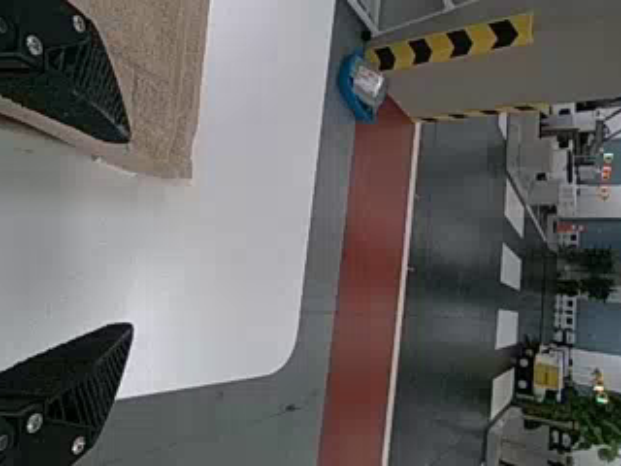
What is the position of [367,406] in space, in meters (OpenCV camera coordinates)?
(0.334, 1.020, 2.489)

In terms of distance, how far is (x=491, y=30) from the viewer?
1936 mm

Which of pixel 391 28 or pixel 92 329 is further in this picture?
pixel 391 28

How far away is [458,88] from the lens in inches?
94.45

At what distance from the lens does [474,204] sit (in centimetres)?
461.9

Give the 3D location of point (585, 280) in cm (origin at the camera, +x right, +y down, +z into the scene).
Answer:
(825.1, 142.9, 1297.5)

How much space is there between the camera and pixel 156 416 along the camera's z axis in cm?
122.6

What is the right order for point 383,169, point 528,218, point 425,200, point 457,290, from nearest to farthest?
point 383,169, point 425,200, point 457,290, point 528,218

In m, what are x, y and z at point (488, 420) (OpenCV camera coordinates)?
(2.388, 2.526, 5.768)

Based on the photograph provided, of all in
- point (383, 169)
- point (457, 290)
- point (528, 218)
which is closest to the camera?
point (383, 169)

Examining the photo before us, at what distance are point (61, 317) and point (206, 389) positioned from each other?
127.5 centimetres

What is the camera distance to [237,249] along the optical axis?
35.2 centimetres

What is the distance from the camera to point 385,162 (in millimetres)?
2582

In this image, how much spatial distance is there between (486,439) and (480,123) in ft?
13.29

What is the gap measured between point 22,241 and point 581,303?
51.519 ft

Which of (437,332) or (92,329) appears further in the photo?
(437,332)

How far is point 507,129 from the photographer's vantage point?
614.6cm

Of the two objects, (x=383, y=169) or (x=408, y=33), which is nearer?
(x=408, y=33)

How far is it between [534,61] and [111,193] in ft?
7.58

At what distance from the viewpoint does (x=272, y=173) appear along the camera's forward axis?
38.7cm

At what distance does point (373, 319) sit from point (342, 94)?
1289 millimetres

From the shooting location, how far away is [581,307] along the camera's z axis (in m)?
13.26

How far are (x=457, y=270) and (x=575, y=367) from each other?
11.84 metres
